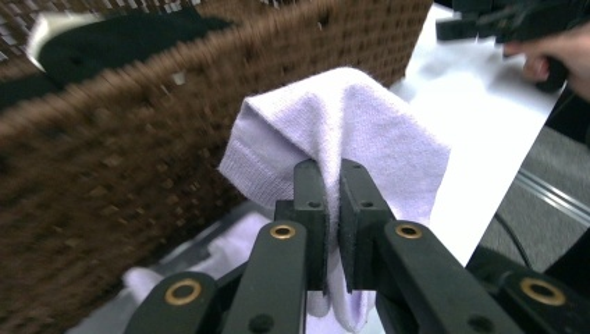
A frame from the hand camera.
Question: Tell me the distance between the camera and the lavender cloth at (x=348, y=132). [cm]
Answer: 10.3 centimeters.

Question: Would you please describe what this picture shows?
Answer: A black gripper pinches a pale lavender cloth beside a brown woven basket, with a white surface and part of a person's hand holding a dark object in the background.

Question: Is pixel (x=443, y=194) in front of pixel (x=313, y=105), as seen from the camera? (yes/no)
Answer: No.

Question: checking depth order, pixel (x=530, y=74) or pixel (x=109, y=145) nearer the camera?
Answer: Pixel (x=109, y=145).

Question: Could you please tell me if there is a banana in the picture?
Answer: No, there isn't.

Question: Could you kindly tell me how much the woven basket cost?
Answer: Sorry, the photo can't tell me that.

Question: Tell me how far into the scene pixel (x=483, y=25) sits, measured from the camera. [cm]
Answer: 28.8 centimeters.

